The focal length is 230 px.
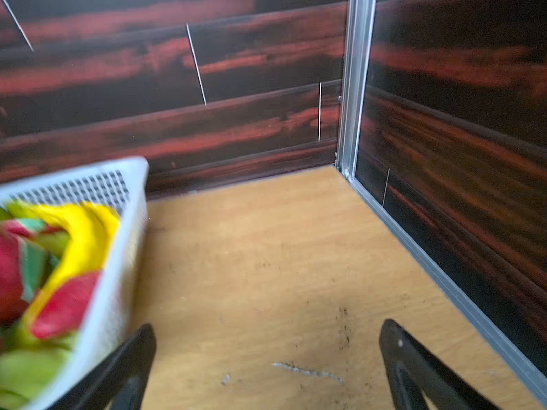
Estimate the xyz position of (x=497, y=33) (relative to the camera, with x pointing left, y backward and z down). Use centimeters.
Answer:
(-20.3, -21.4, -14.6)

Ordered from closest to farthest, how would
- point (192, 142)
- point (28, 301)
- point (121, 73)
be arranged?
1. point (28, 301)
2. point (121, 73)
3. point (192, 142)

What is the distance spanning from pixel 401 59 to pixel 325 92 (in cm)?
14.6

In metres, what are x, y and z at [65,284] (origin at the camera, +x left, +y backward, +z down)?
(0.191, -0.204, 0.068)

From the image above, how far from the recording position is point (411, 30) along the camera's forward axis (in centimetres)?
30.6

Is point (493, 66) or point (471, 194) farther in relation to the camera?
point (471, 194)

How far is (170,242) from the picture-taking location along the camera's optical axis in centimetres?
36.7

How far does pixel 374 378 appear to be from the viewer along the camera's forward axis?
0.686ft

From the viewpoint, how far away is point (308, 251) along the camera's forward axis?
0.33m

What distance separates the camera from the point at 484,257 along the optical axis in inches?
10.58

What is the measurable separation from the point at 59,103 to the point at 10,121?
0.292 feet

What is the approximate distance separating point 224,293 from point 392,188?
1.057ft

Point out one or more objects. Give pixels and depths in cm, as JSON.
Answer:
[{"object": "fake fruits", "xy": [1, 262], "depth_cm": 20.7}, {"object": "white perforated basket", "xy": [129, 219], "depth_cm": 24.5}]

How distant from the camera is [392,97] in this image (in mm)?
364

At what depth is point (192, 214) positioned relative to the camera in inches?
16.47

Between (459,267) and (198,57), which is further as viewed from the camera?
(198,57)

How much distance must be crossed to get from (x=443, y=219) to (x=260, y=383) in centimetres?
29.3

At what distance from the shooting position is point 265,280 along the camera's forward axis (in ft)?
0.97
